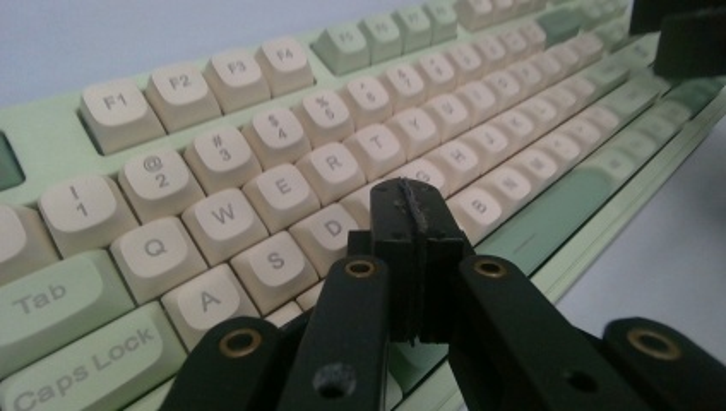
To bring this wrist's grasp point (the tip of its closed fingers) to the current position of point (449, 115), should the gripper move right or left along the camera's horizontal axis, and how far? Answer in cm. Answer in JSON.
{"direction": "right", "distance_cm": 2.4}

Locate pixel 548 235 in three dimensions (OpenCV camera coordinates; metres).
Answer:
(0.063, 0.010, 0.127)

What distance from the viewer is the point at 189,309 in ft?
0.284

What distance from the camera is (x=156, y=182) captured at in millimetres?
99

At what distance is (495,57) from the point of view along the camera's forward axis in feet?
0.559

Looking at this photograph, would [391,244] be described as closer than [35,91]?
Yes

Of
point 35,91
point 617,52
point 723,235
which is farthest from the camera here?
point 617,52

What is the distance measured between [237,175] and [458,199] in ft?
0.233

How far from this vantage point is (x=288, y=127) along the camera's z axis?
119mm

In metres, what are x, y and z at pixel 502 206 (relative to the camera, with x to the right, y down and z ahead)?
(0.048, 0.000, 0.127)

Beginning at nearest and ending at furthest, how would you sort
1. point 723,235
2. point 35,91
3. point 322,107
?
point 322,107 < point 35,91 < point 723,235

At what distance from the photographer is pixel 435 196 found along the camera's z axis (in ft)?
0.308

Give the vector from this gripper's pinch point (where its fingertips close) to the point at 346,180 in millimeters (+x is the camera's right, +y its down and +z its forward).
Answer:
(-15, -10, 7)

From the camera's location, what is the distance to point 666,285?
0.536 ft

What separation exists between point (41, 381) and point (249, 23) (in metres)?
0.187

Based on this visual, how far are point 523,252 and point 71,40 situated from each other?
211 millimetres

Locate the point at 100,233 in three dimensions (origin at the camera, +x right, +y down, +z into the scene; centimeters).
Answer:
(-6.5, 0.7, 9.1)

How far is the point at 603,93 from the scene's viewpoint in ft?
0.620

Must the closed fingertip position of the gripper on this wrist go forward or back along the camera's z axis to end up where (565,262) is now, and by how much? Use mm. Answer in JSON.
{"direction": "forward", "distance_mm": 18}

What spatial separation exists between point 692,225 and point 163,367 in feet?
0.780

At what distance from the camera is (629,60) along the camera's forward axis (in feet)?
0.713

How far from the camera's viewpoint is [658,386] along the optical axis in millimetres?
50

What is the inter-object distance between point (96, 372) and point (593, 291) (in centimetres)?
16.9

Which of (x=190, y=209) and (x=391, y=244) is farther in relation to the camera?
(x=190, y=209)

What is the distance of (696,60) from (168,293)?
0.212 metres

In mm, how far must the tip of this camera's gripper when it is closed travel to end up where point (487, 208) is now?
34

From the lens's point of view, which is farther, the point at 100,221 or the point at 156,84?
the point at 156,84
